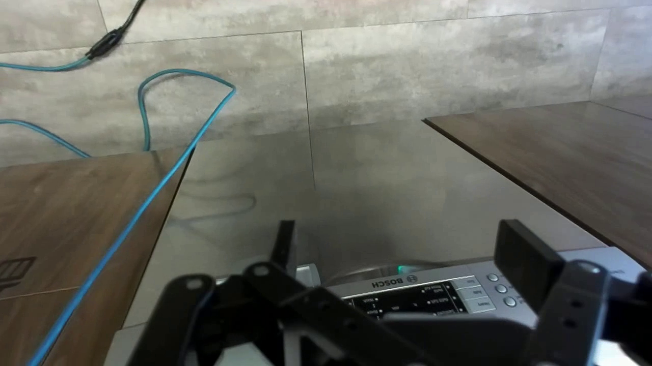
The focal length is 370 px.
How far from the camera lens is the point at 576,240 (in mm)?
487

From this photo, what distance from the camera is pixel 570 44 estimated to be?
110.7 cm

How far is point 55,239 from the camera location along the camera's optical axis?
587 millimetres

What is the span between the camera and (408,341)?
8.1cm

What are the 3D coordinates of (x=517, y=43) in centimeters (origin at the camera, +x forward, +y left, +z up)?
(107.6, -54.4, 40.9)

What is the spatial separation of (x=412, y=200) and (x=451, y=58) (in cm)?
62.8

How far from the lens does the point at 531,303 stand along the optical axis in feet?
0.442

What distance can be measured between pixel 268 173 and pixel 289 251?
620 mm

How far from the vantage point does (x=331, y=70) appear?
1.009 meters

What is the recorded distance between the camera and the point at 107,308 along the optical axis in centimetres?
44.5

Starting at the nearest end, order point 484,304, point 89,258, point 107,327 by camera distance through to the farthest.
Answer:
1. point 484,304
2. point 107,327
3. point 89,258

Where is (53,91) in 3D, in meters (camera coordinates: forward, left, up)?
(0.913, 0.670, 0.229)

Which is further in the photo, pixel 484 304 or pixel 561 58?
pixel 561 58

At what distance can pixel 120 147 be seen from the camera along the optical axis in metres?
0.997

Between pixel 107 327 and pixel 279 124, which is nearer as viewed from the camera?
pixel 107 327

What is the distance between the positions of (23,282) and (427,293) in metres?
0.518

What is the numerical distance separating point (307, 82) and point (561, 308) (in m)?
0.978

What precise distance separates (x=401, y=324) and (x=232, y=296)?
50 mm

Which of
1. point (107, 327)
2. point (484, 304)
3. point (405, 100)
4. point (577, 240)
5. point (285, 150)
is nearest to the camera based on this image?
point (484, 304)

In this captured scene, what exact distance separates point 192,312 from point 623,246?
562mm

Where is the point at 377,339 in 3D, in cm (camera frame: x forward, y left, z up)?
(7.7, -1.0, -3.2)

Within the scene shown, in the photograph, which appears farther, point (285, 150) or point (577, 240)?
point (285, 150)

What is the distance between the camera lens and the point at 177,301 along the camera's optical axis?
0.327 ft
